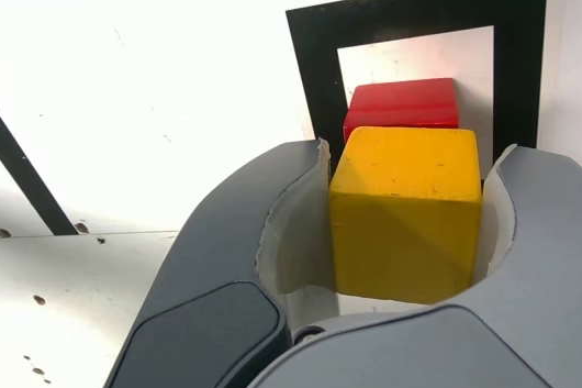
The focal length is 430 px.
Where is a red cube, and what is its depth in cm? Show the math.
Pixel: (403, 104)
Opposite edges: (347, 113), (455, 100)
Apparent size = √((455 − 347)² + (113 − 100)²) = 109 px
Physical size ≈ 3.9 cm
Distance = focal length × physical size / apparent size = 430 × 3.9 / 109 = 15.4 cm
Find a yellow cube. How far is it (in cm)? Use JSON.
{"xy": [407, 218], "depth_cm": 10.7}
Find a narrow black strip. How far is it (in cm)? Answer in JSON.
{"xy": [17, 166], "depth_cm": 24.7}
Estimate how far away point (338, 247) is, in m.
0.117
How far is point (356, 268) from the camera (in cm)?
11.9
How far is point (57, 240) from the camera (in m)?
0.279
